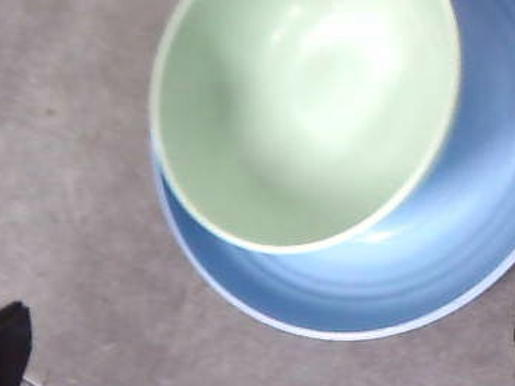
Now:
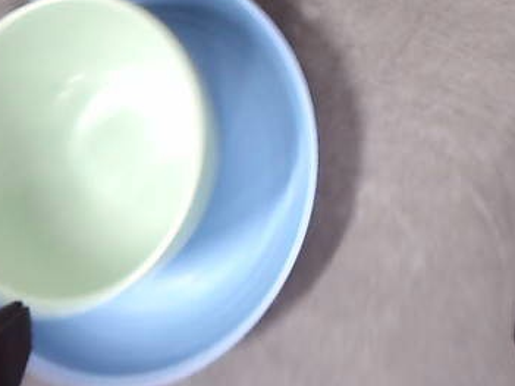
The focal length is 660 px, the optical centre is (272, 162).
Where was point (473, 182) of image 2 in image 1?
out of view
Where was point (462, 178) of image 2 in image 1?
out of view
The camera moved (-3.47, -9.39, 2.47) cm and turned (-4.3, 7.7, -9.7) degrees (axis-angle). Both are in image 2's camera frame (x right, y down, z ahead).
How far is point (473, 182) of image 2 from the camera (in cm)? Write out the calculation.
Same point in image 1: out of view, so can't triangulate
Estimated depth ≈ 27.3 cm
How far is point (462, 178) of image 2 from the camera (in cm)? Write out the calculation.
Same point in image 1: out of view, so can't triangulate
Estimated depth ≈ 27.4 cm
